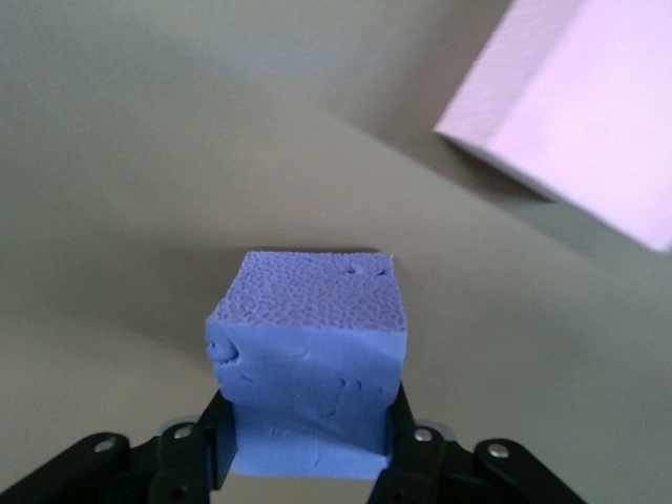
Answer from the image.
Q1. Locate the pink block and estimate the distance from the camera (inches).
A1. (572, 110), 4.0 inches

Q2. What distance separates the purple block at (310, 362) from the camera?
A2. Somewhere near 5.0 inches.

